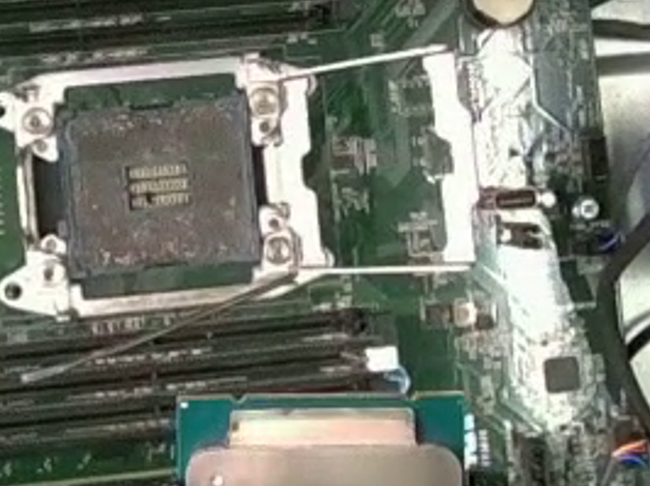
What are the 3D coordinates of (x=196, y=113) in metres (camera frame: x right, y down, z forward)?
(-0.040, -0.040, 0.296)

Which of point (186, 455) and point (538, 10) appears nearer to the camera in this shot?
point (186, 455)

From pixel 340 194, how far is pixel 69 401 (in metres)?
0.105

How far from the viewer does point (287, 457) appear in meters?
0.152

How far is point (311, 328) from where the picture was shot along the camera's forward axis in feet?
1.002

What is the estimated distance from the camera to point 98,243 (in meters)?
0.295

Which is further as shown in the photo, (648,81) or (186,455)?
(648,81)

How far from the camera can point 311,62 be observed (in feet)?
0.993

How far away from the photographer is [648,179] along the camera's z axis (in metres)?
0.335

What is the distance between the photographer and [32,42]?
0.948ft

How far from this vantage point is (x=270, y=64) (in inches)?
11.71

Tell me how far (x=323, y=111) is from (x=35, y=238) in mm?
97

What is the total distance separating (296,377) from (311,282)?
0.029 metres

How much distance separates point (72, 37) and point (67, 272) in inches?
2.84

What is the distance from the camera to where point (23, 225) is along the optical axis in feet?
0.953

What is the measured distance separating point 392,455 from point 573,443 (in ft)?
0.608

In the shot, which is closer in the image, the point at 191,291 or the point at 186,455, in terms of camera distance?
the point at 186,455

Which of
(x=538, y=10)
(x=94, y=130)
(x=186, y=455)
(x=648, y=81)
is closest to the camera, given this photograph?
(x=186, y=455)

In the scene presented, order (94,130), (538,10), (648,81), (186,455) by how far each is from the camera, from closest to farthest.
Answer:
(186,455)
(94,130)
(538,10)
(648,81)

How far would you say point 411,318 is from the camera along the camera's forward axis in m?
0.313

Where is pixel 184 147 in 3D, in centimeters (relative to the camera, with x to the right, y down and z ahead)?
(-4.3, -2.9, 29.6)

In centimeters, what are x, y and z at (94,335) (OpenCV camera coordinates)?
(-7.1, 2.8, 29.8)

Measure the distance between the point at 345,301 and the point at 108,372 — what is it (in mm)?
76
